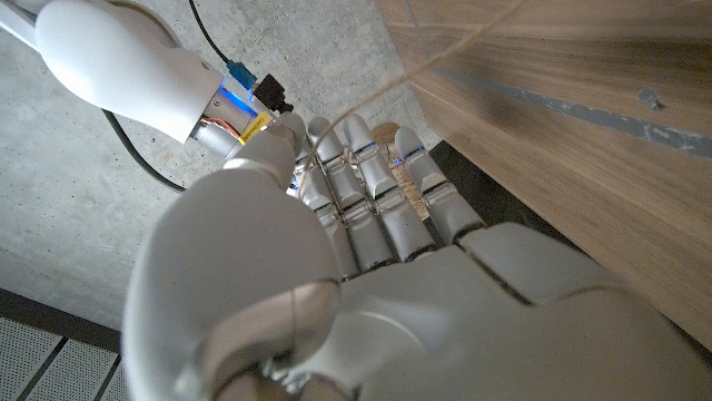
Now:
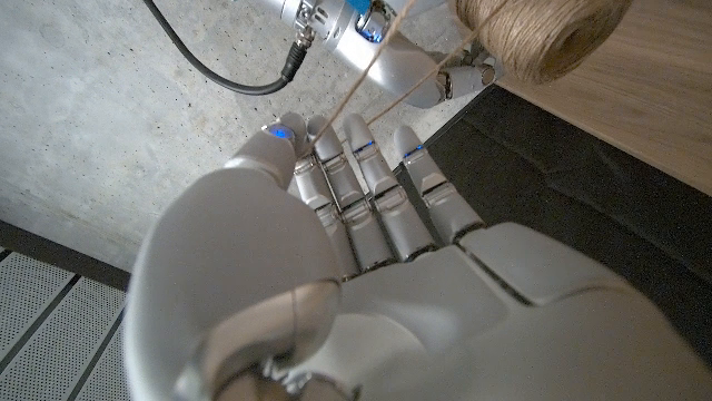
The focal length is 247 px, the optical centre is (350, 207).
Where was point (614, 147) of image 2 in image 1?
[534, 212]
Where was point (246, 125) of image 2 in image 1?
[212, 161]
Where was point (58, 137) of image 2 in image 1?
out of view
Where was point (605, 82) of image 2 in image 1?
[521, 164]
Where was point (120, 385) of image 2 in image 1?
out of view
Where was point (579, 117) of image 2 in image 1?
[507, 184]
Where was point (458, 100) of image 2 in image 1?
hidden
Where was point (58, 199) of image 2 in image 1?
out of view
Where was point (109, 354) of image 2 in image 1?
out of view
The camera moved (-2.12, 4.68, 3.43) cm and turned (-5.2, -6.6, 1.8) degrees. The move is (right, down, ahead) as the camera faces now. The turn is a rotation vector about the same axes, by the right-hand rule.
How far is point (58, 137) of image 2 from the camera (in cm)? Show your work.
Same point in image 1: out of view, so can't triangulate
Depth ≈ 75.7 cm
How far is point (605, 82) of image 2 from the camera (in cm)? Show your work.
Same point in image 1: (521, 164)
Lens distortion: small, but non-square pixels can throw off triangulation
Depth ≈ 35.7 cm
